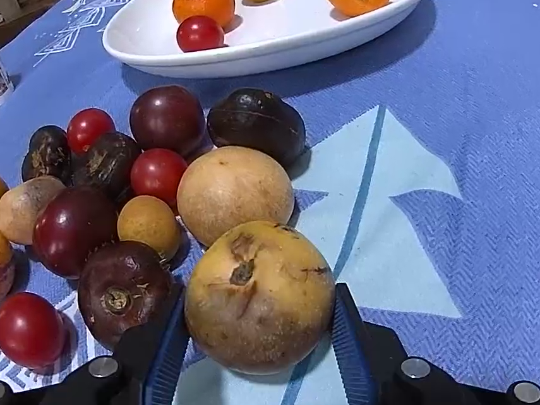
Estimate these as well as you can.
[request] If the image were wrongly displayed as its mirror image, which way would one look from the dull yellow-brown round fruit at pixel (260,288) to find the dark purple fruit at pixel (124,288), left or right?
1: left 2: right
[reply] 2: right
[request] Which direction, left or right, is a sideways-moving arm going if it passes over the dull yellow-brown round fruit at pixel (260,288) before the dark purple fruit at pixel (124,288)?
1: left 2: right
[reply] 1: left
